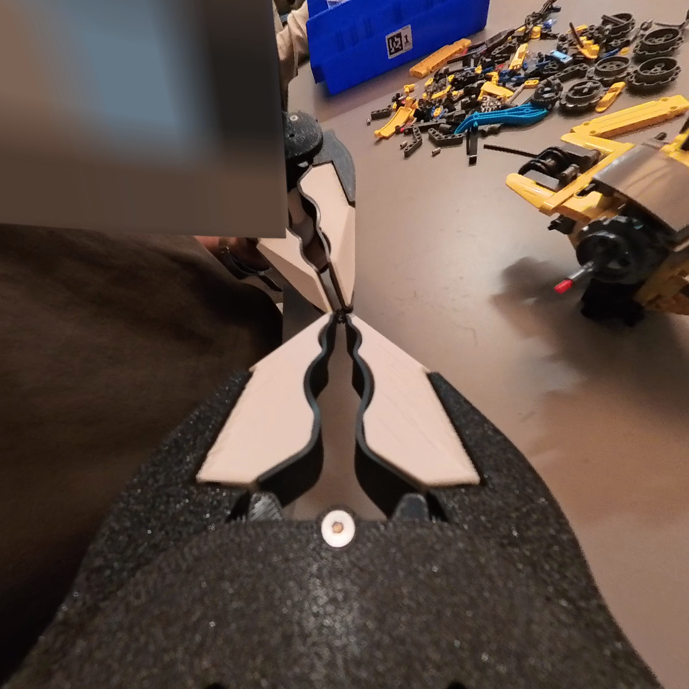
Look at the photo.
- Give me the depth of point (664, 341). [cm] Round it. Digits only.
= 20
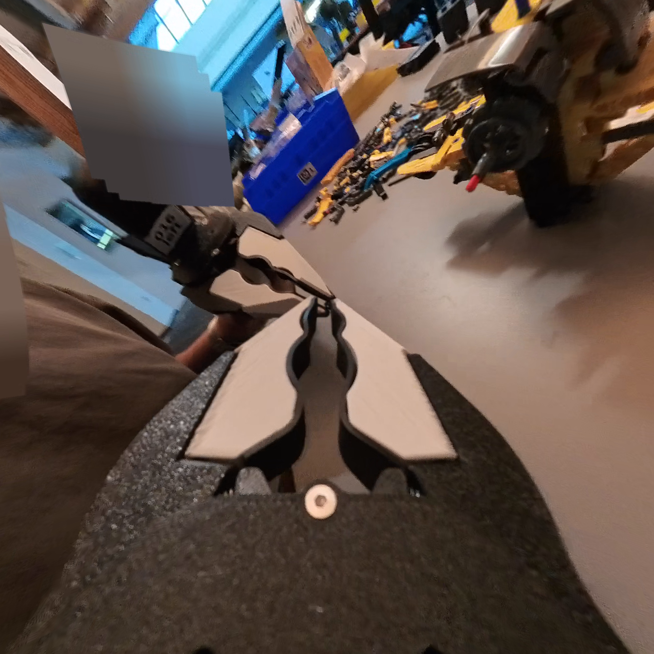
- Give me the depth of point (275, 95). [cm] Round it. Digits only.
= 207
